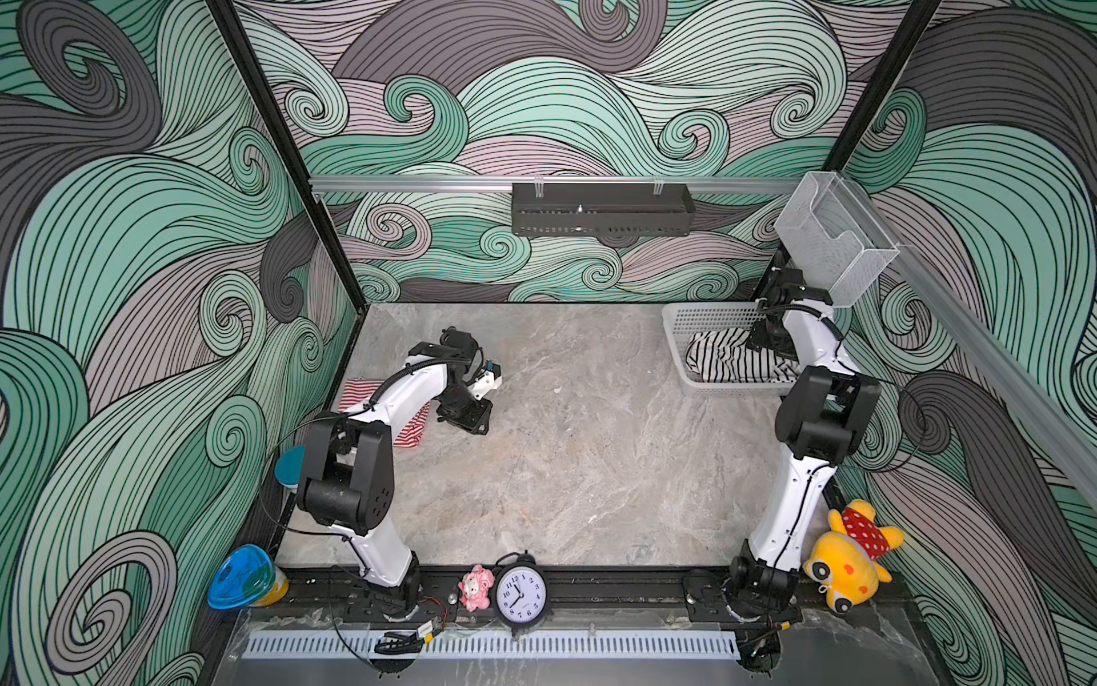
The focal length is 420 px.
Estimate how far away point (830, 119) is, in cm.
87.5
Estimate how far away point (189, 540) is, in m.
0.669
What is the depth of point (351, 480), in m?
0.469
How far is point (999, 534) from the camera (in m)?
0.617
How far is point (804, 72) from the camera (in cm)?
80.3
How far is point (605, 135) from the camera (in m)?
0.900
